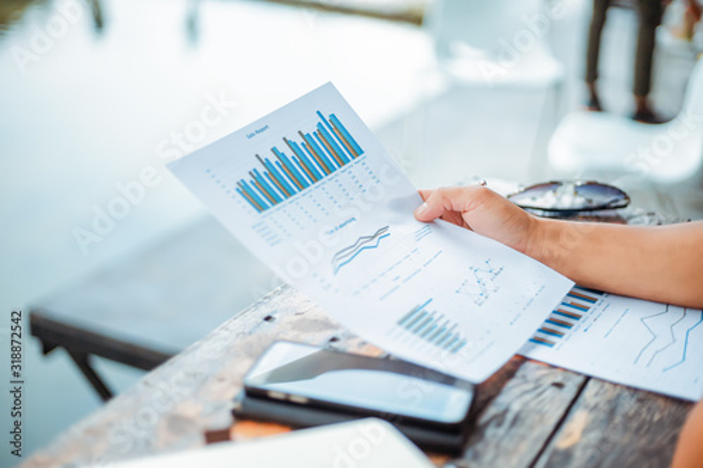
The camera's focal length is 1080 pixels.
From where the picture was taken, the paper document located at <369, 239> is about 83.0 cm away.
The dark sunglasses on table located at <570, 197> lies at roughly 109.8 cm from the camera.
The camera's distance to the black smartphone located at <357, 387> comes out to 74.9 cm.
